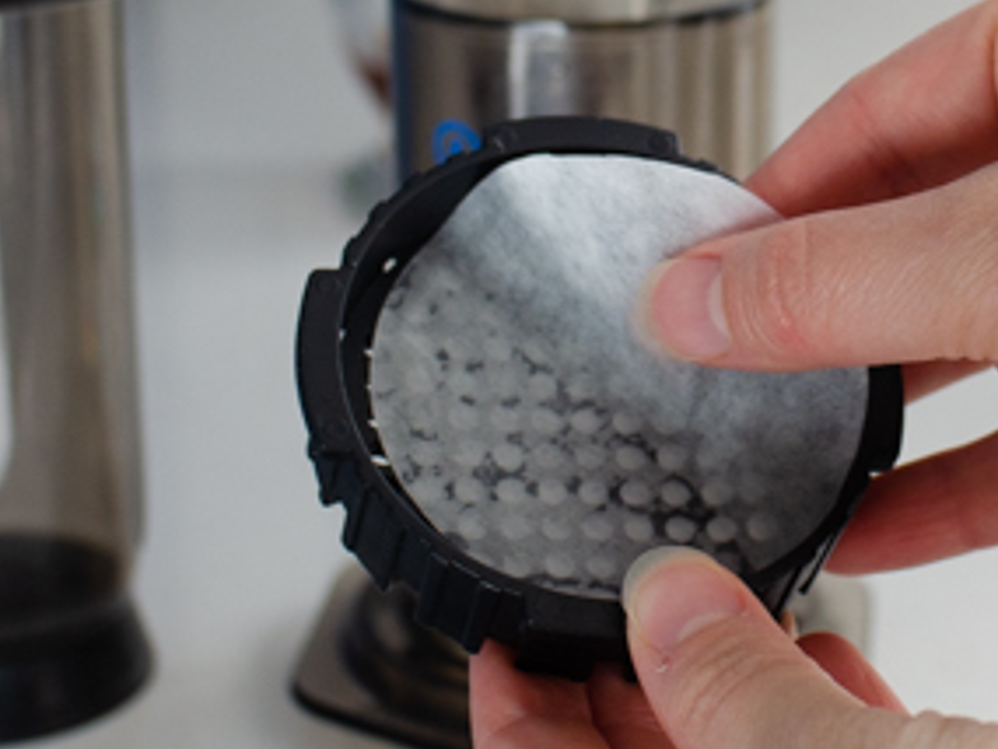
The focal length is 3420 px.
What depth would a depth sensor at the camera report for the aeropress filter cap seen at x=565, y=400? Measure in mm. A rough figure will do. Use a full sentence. The image puts the aeropress filter cap seen at x=565, y=400 at a depth of 411 mm.
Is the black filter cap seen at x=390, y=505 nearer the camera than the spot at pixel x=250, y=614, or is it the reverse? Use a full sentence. Between the black filter cap seen at x=390, y=505 and the spot at pixel x=250, y=614, the lens is nearest to the black filter cap seen at x=390, y=505.
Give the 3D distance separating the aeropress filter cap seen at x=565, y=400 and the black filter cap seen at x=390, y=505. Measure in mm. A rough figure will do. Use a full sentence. The straight-line distance between the aeropress filter cap seen at x=565, y=400 and the black filter cap seen at x=390, y=505 is 32 mm.
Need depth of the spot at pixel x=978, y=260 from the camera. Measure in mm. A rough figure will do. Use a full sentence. The camera is separated from the spot at pixel x=978, y=260 by 397 mm.
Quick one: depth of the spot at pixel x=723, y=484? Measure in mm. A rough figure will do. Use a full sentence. Measured from the camera, the spot at pixel x=723, y=484 is 412 mm away.
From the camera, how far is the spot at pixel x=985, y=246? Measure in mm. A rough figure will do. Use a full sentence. The range from the camera to the spot at pixel x=985, y=246 is 398 mm.
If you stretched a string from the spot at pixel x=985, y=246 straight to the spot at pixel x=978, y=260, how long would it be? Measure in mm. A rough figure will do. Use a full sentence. The distance separating the spot at pixel x=985, y=246 and the spot at pixel x=978, y=260 is roughly 2 mm.
